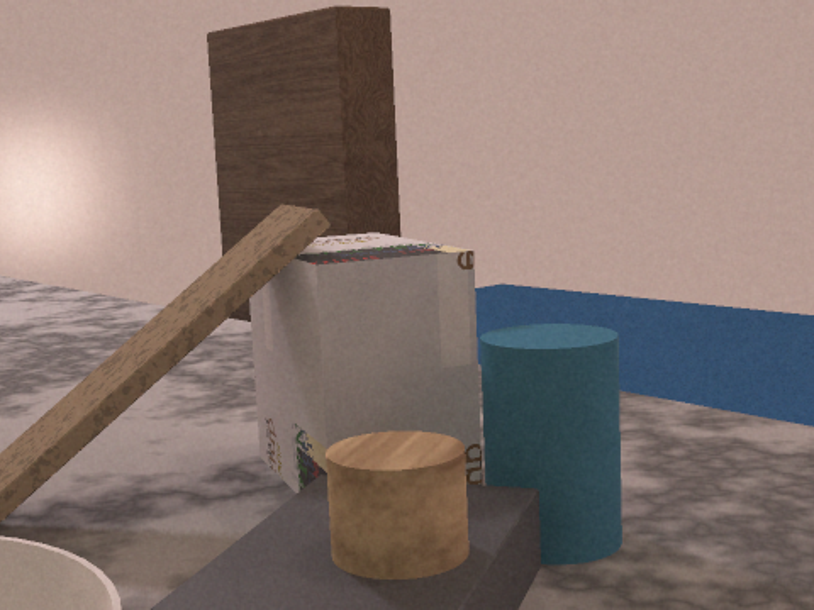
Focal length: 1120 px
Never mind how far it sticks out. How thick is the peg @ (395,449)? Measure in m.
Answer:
0.031
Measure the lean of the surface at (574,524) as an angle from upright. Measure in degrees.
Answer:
0
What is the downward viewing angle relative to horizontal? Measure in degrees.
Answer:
9
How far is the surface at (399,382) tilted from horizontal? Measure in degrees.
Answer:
90
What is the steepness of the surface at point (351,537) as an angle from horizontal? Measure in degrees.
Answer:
90
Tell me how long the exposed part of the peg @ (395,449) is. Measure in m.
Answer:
0.024
